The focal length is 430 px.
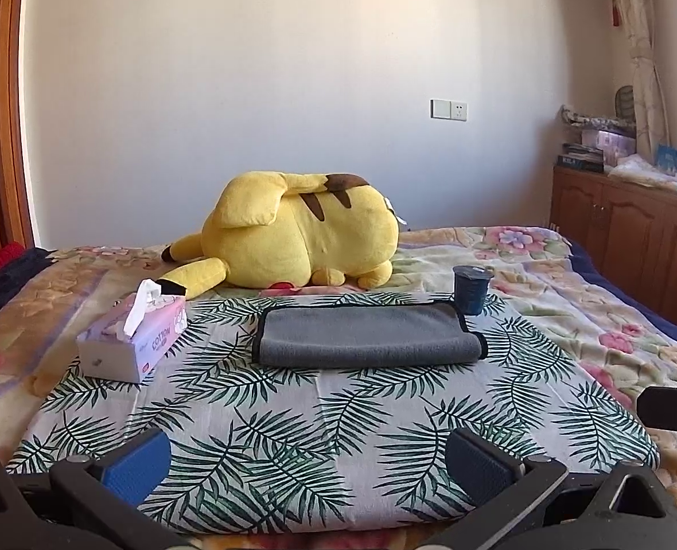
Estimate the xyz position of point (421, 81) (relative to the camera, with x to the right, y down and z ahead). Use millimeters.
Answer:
(361, -837, 1677)

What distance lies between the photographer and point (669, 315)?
1.153 metres

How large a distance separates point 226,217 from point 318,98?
3.704ft

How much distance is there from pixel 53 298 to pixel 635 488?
0.818m

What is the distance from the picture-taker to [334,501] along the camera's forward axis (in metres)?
0.286

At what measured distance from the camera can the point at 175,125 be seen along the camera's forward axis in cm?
159.9

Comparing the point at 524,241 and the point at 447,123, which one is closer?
the point at 524,241

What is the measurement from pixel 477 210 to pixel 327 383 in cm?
162.2

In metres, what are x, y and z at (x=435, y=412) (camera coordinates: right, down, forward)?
(0.099, 0.136, 0.410)

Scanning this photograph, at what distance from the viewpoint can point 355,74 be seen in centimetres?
163.8

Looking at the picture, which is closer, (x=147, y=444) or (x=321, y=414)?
(x=147, y=444)

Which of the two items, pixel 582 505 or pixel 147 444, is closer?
pixel 582 505

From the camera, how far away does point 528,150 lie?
1.814 meters

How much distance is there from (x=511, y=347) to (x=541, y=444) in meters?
0.211

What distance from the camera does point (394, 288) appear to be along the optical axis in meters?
0.827

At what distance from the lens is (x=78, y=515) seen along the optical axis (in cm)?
6.6

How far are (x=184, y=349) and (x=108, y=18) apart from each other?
5.499 feet

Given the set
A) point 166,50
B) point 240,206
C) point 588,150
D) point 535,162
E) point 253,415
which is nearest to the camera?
point 253,415

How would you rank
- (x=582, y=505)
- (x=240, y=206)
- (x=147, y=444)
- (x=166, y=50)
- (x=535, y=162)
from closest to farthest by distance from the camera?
(x=582, y=505), (x=147, y=444), (x=240, y=206), (x=166, y=50), (x=535, y=162)

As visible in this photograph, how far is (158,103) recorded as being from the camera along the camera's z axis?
155.5cm

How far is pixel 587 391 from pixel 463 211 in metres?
1.513

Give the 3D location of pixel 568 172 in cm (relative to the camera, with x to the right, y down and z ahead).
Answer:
(105.9, -50.0, 173.5)

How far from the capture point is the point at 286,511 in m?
0.275
